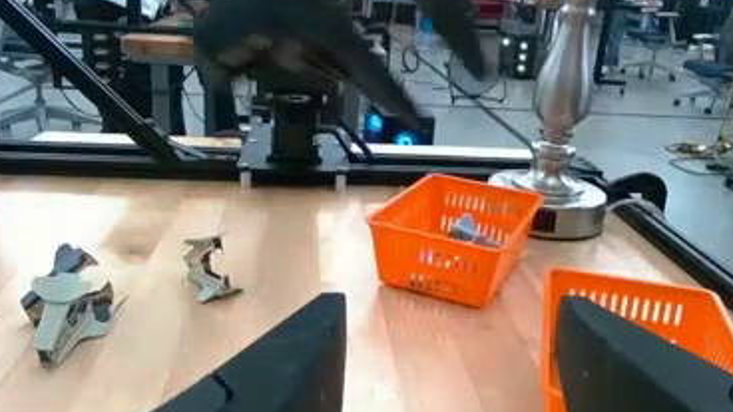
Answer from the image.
Tell me if the point at (82,237) is farther away than the point at (445,12).
A. Yes B. No
Answer:
A.
the point at (230,184) or the point at (116,251) nearer to camera
A. the point at (230,184) B. the point at (116,251)
Answer:
B.
Is the point at (148,52) more than 300cm from where the picture was taken?
A. No B. Yes
Answer:
A.
How far do you reckon the point at (373,198) is from the point at (502,253)?
A. 26.9cm B. 57.2cm C. 6.0cm D. 12.7cm
Answer:
A.
How far does the camera sit from the point at (502,253)?
A. 46.9cm B. 92.4cm C. 182.1cm D. 23.8cm
Answer:
A.
